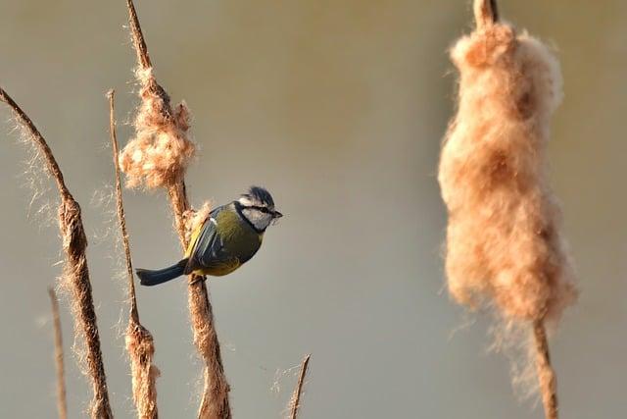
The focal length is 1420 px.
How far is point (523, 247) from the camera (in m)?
0.84
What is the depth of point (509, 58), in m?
0.84
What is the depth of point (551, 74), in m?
0.86
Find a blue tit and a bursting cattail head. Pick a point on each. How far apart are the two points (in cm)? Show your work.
Blue tit: pixel (222, 239), depth ≈ 104.7 cm
Bursting cattail head: pixel (503, 179), depth ≈ 85.2 cm
Offset across the image ≈ 18.4 cm
Depth offset = 104.7 − 85.2 = 19.5 cm
Total distance = √(offset across the image² + depth offset²) = √(18.4² + 19.5²) = 26.8 cm
